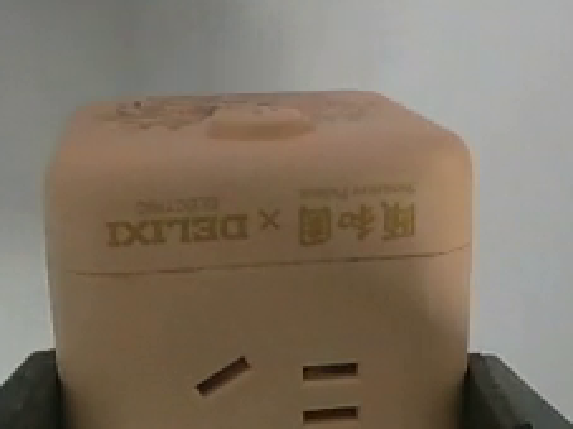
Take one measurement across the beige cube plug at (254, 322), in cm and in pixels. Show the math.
Physical size ≈ 5.2 cm
Endpoints: (56, 330), (467, 314)
Apparent size = √((467 − 56)² + (330 − 314)²) = 411 px
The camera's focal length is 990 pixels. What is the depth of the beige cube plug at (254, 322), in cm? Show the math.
Distance = focal length × physical size / apparent size = 990 × 5.2 / 411 = 12.5 cm
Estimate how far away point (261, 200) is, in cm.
11.7
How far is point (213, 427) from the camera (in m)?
0.124
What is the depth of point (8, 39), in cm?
18.6
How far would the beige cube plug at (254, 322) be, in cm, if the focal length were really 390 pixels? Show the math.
Distance = focal length × physical size / apparent size = 390 × 5.2 / 411 = 4.9 cm
